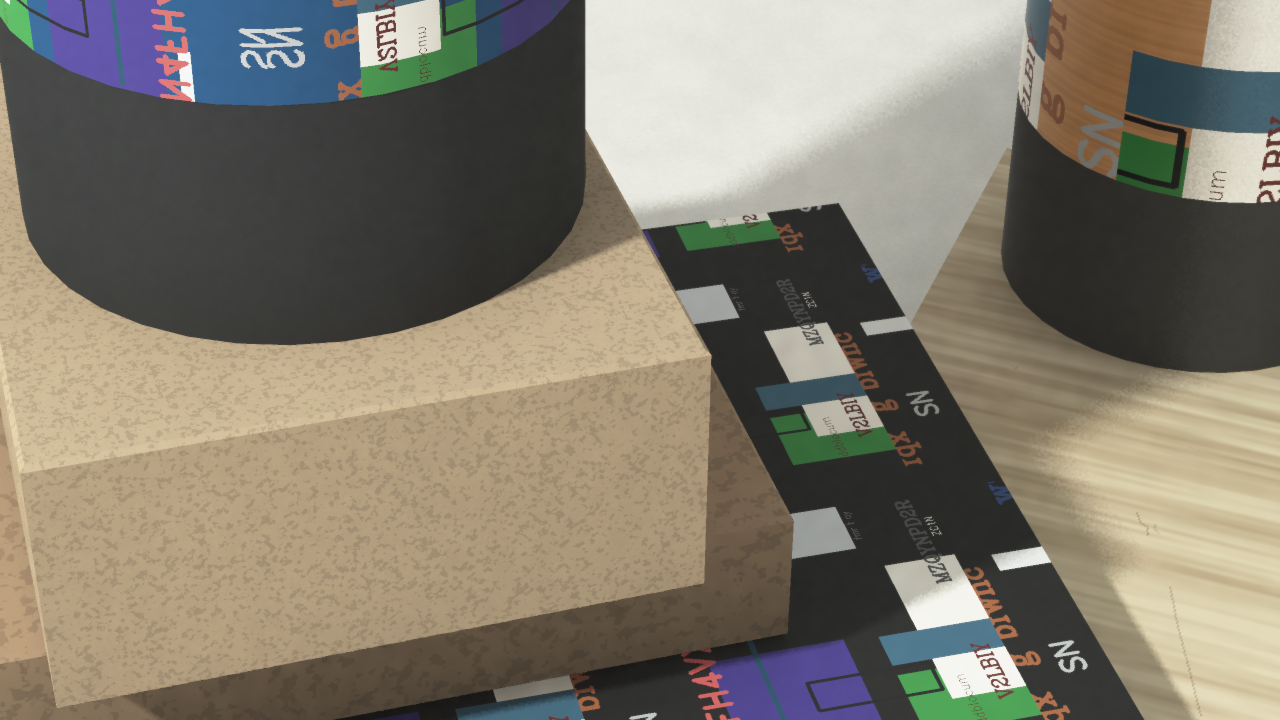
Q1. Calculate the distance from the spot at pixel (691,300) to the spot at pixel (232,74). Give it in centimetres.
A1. Around 17.5 centimetres.

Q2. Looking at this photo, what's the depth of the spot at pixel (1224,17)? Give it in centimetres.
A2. Around 49.0 centimetres.

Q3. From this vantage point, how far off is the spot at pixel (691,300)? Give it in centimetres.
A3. Around 52.4 centimetres.

